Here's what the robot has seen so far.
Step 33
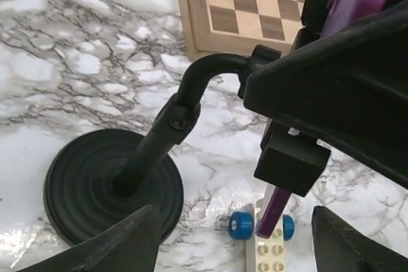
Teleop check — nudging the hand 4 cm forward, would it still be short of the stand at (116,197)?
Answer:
yes
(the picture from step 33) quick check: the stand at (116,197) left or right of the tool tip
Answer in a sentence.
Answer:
To center on the stand at (116,197), the arm must translate left.
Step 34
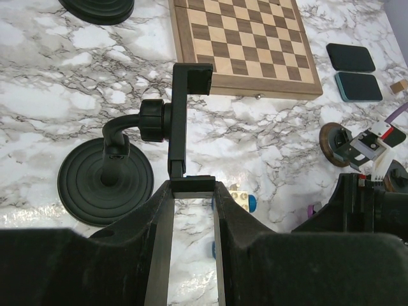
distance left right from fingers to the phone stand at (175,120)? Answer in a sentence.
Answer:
The sideways correction needed to align the end effector with the phone stand at (175,120) is 1.0 cm to the left.
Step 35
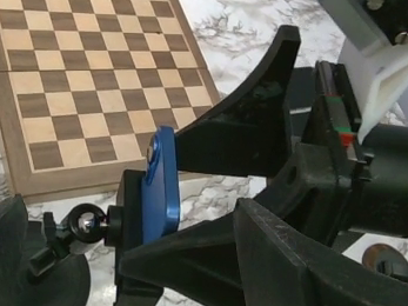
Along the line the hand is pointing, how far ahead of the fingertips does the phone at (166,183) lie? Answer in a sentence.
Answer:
For the fingertips to be even with the phone at (166,183), the arm must advance 5.7 cm.
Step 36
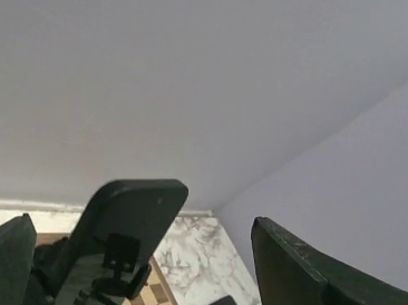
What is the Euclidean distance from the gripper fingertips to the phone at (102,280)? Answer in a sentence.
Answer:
The phone at (102,280) sits 6.7 cm from the gripper's fingertips.
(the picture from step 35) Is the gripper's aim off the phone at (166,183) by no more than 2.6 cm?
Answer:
no
